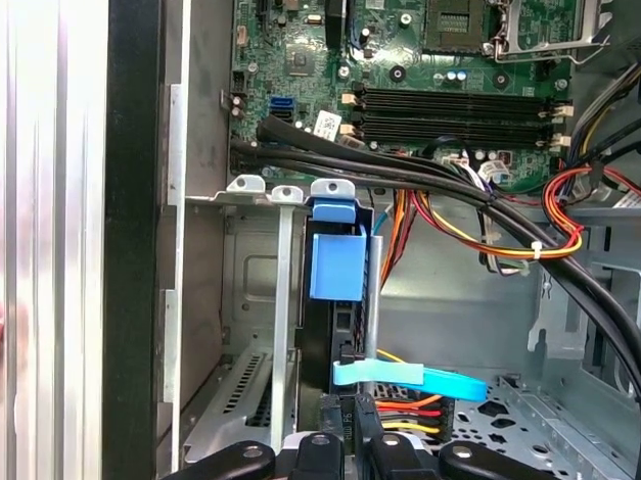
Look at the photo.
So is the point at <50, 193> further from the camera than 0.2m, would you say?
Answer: Yep.
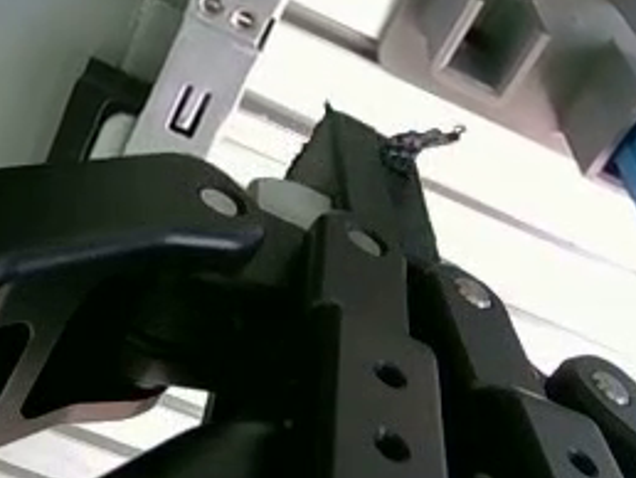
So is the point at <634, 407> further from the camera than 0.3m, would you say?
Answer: Nope.
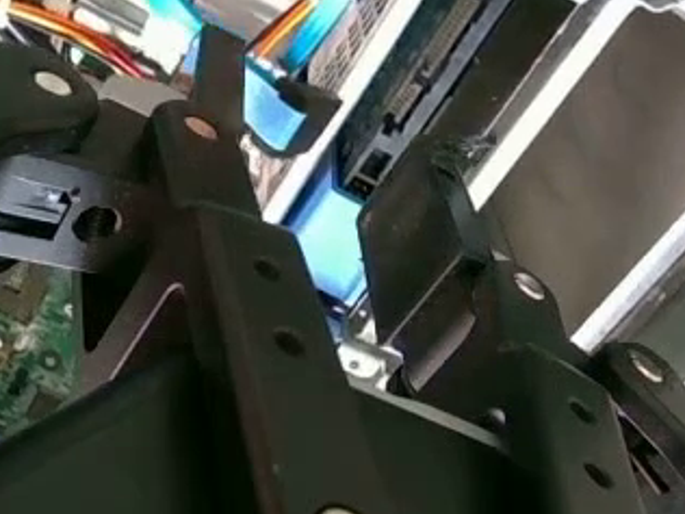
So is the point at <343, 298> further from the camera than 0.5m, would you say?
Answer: Nope.
